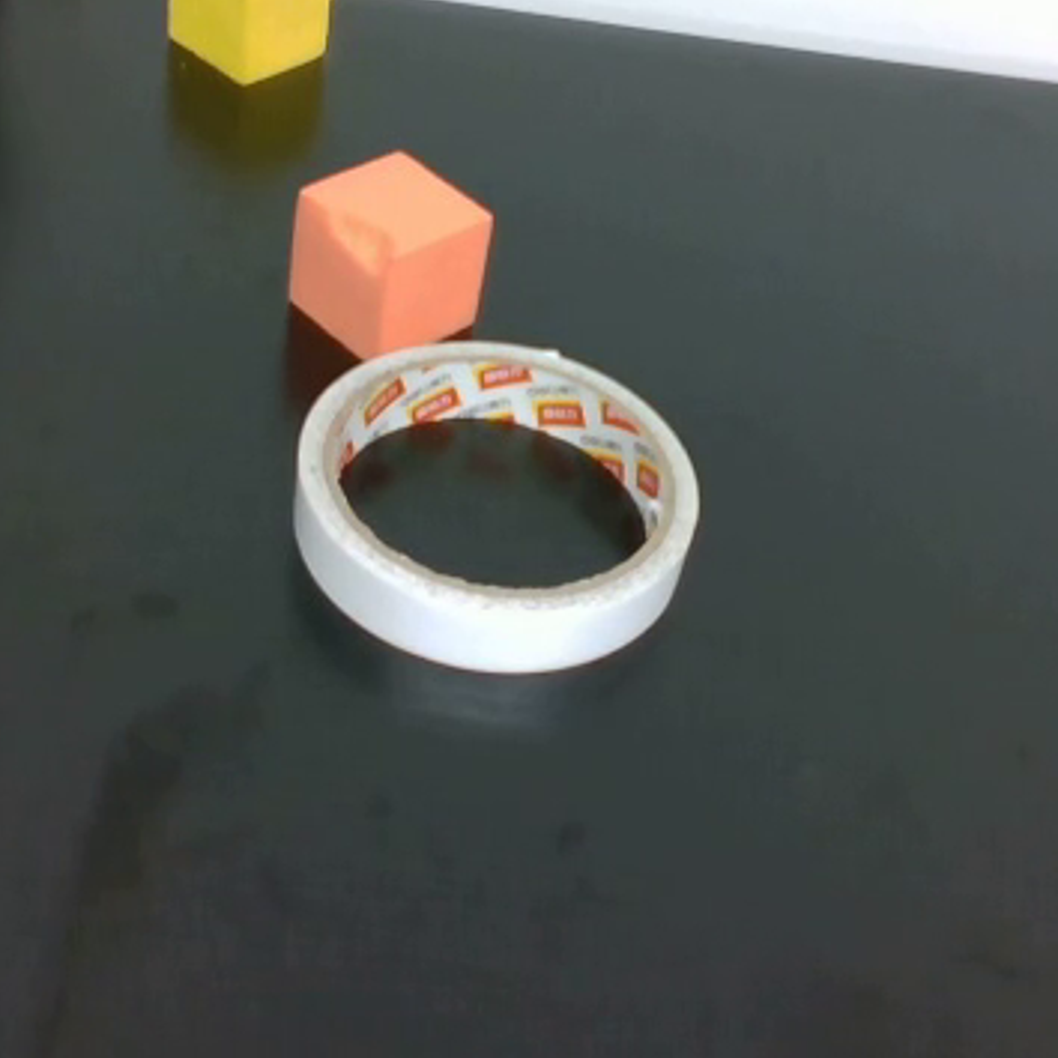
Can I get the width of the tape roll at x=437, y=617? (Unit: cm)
I'd put it at 9.0 centimetres.

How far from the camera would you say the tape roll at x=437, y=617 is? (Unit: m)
The depth is 0.380 metres.

